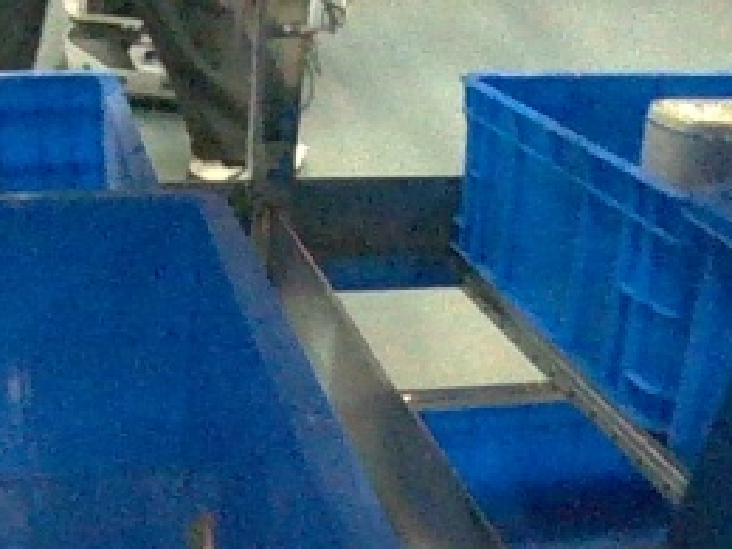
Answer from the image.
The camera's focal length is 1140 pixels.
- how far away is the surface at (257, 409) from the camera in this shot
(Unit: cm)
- 45.1 centimeters, roughly.
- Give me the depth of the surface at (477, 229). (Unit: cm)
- It's about 108.5 centimeters away.
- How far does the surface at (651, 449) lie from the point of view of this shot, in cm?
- That's 77.4 centimeters.
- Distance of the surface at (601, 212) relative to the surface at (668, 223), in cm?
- Looks like 10.6 centimeters.
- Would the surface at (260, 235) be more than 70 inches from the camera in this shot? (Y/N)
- N
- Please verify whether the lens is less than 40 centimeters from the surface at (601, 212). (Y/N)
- N
